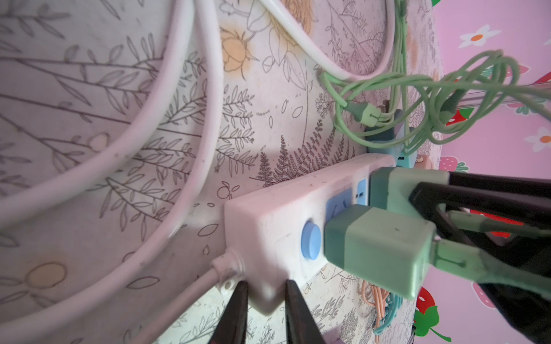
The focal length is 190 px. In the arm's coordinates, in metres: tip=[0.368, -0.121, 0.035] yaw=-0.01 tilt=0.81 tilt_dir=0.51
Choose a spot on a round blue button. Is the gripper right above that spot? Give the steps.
Round blue button: pixel (310, 238)
Going straight down, the gripper lands at: (268, 287)
Error right in the image ~ 0.019 m
Error up in the image ~ 0.022 m
Image right, in the arm's axes = (cos(yaw), sin(yaw)) = (cos(-0.01), sin(-0.01)) = (1.000, -0.010)
Image up, in the arm's axes = (-sin(yaw), cos(yaw)) = (0.010, 1.000)
Move = error right * image right + error up * image up = 0.019 * (1.000, -0.010) + 0.022 * (0.010, 1.000) = (0.019, 0.022) m
Target = tip + move = (0.368, -0.121) + (0.019, 0.022) = (0.387, -0.099) m
Distance to move = sqrt(0.019**2 + 0.022**2) = 0.029 m
Lined up (within 0.02 m)? 0.029 >= 0.02, so no
